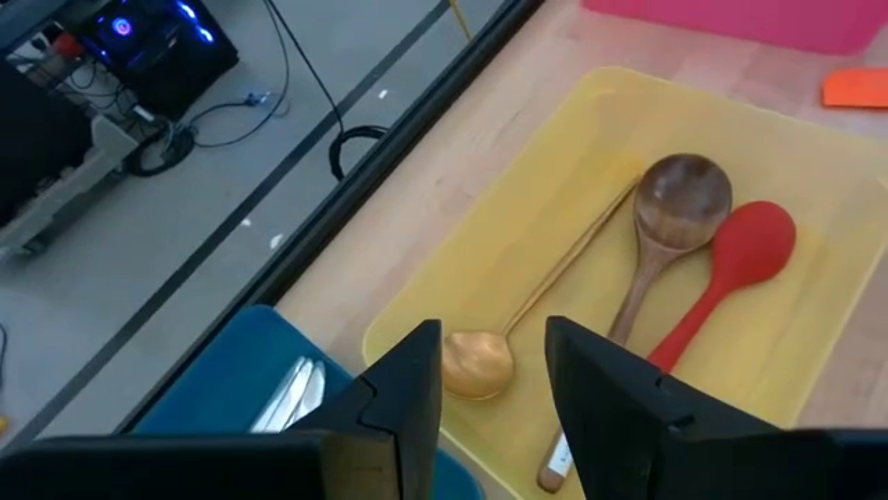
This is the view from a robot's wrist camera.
How much lateral travel brings the tool tip in line with the red spoon located at (754, 242)? Right 173mm.
How much lateral travel brings the tool tip in line with the yellow tray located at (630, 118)? Right 125mm.
Looking at this frame, how far are the fingertips from the wooden spoon located at (476, 354)? 168mm.
What's the approach-axis offset to the red spoon located at (754, 242) from the fingertips? 158mm.
In camera terms, does the TCP go up or down to point at the yellow tray? Up.
